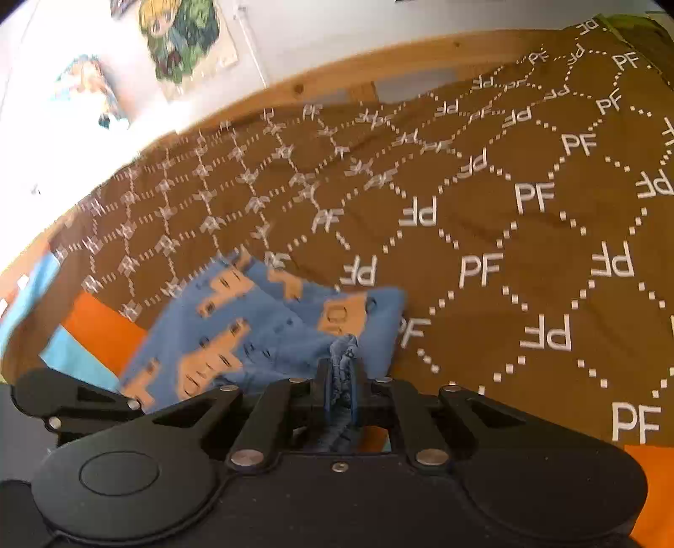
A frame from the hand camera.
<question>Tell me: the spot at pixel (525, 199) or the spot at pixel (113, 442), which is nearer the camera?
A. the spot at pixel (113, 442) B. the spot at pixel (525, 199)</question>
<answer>A</answer>
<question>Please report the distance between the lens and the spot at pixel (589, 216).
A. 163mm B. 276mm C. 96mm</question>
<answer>A</answer>
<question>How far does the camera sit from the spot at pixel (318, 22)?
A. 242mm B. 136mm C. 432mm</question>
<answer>C</answer>
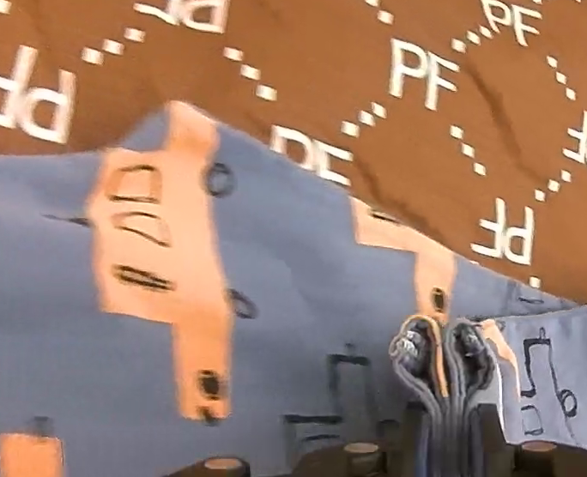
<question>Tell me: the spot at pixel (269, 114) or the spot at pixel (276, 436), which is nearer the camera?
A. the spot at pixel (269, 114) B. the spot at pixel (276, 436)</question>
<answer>B</answer>
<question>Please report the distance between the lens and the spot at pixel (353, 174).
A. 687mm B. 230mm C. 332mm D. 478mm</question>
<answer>B</answer>
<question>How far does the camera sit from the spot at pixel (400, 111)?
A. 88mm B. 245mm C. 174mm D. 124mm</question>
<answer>B</answer>
